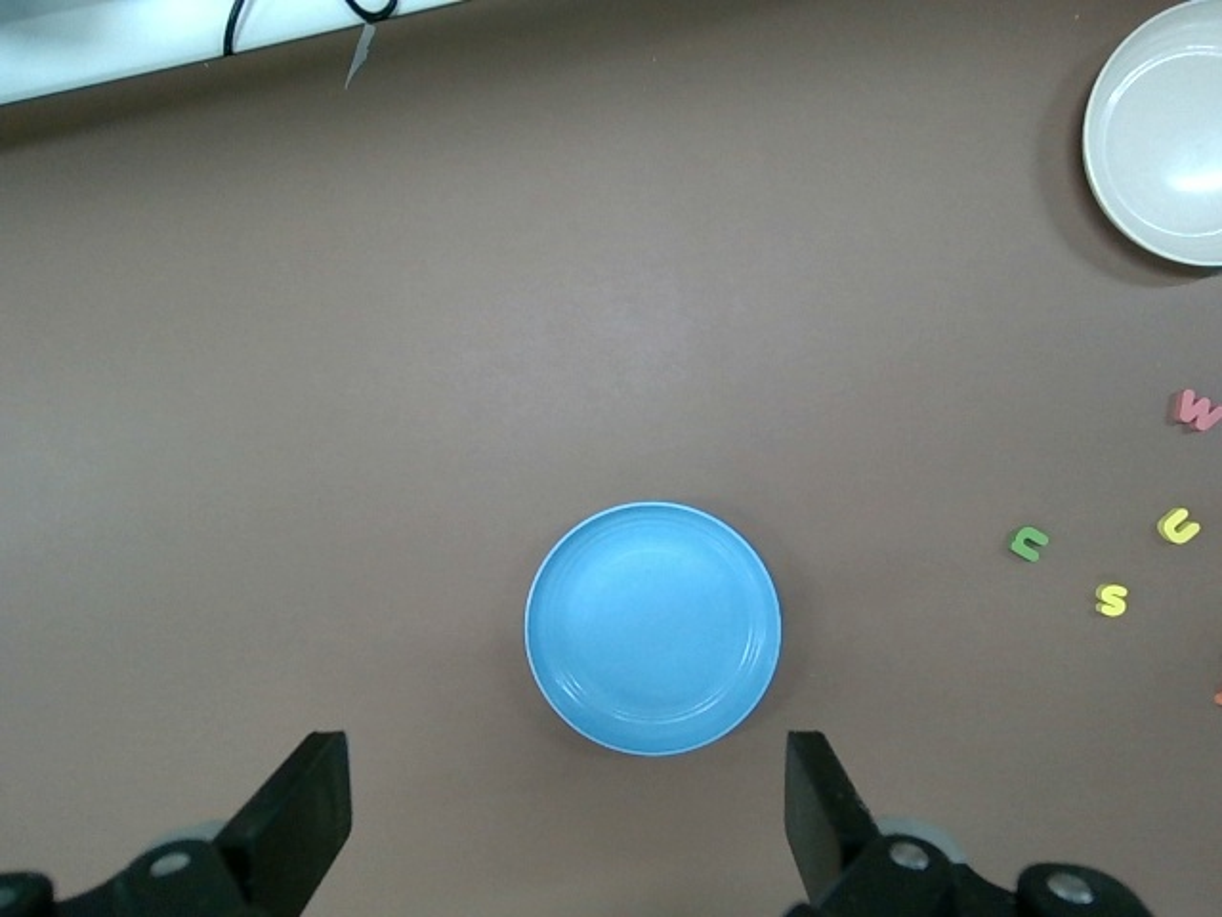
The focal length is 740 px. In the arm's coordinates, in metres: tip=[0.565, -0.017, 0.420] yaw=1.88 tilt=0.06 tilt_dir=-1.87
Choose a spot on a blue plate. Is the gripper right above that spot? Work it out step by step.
Blue plate: at (653, 627)
Spot straight below the gripper: (629, 517)
Error right in the image ≈ 0.018 m
Error up in the image ≈ -0.089 m
Image right, in the arm's axes = (cos(yaw), sin(yaw)) = (cos(1.88), sin(1.88)) = (-0.304, 0.953)
Image up, in the arm's axes = (-sin(yaw), cos(yaw)) = (-0.953, -0.304)
Move = error right · image right + error up · image up = 0.018 · (-0.304, 0.953) + (-0.089) · (-0.953, -0.304) = (0.079, 0.044) m
New position = tip + move = (0.565, -0.017) + (0.079, 0.044) = (0.644, 0.027) m
Length of the move = √(0.079² + 0.044²) = 0.090 m
Lined up (within 0.02 m)? 0.090 ≥ 0.02, so no
